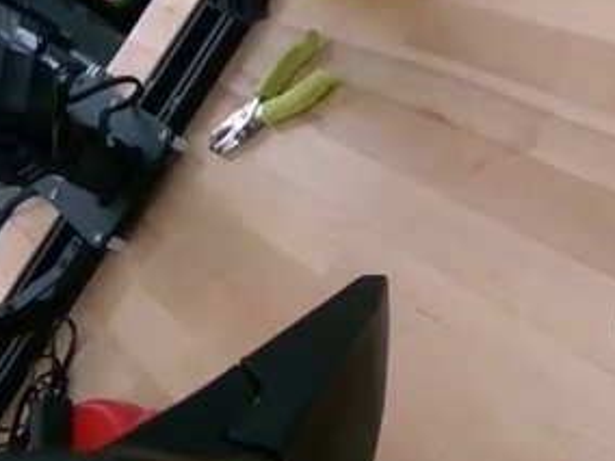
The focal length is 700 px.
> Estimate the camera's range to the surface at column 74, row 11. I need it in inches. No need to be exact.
roughly 93 in
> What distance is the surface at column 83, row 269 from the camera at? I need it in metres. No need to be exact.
roughly 0.69 m
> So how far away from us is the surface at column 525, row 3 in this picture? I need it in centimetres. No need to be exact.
roughly 49 cm
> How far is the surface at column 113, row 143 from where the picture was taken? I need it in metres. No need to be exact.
roughly 0.67 m
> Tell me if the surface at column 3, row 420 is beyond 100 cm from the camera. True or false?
false
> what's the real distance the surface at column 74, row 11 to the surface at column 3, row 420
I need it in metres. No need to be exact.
roughly 1.93 m
